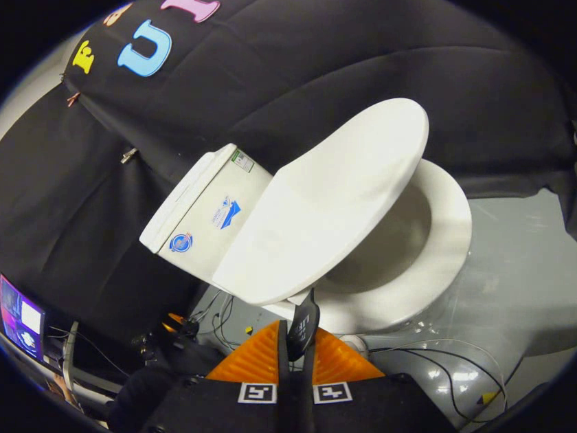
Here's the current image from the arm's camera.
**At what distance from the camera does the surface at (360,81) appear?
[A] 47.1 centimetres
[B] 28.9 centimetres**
[A]

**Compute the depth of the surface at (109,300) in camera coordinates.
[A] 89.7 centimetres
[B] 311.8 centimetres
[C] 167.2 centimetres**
[A]

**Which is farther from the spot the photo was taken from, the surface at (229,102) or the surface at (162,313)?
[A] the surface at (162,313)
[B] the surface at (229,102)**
[A]

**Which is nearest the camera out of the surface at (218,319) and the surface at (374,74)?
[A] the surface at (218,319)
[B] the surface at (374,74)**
[B]

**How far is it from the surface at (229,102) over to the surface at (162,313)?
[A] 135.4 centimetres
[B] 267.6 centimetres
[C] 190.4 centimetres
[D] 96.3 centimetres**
[A]

